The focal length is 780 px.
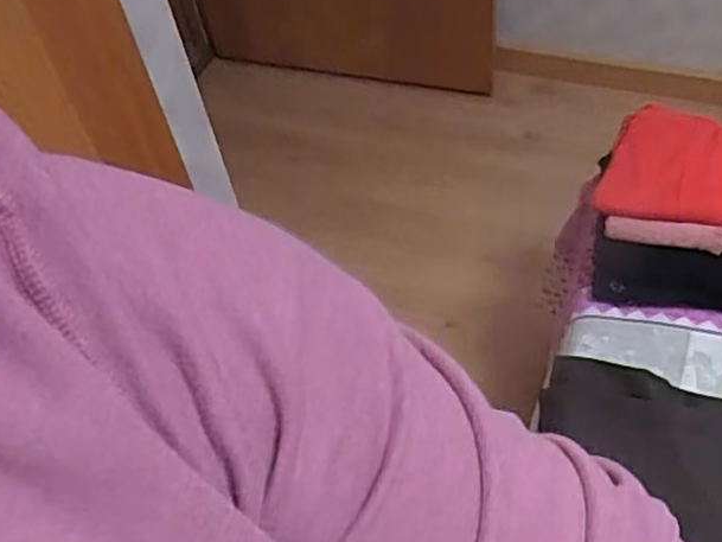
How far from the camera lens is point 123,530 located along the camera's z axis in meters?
0.17

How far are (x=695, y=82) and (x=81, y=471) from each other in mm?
2080

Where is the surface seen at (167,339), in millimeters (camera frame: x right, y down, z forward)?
(-41, 15, 174)

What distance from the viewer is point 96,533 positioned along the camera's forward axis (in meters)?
0.17

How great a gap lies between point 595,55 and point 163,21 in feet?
4.26

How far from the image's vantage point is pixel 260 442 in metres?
0.18

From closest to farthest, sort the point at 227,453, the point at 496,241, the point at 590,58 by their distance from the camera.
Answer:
the point at 227,453, the point at 496,241, the point at 590,58

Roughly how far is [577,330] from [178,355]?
0.87 m

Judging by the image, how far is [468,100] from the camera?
2083 millimetres

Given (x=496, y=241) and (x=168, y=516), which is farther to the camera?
(x=496, y=241)

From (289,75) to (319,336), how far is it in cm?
221.5

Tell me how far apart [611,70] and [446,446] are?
196.9cm

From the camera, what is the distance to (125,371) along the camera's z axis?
166 millimetres

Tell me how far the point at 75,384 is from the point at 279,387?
44 mm

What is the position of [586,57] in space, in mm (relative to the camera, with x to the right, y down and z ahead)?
(593, -563, 1979)

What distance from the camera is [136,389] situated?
0.547 ft

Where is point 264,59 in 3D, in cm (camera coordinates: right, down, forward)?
(-29.3, -65.9, 247.0)

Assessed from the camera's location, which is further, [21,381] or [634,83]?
[634,83]

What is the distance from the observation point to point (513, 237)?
1700 mm

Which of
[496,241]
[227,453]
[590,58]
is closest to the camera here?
[227,453]

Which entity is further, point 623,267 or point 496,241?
point 496,241

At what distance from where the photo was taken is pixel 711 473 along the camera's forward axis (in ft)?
2.75

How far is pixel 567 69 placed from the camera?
6.712 feet
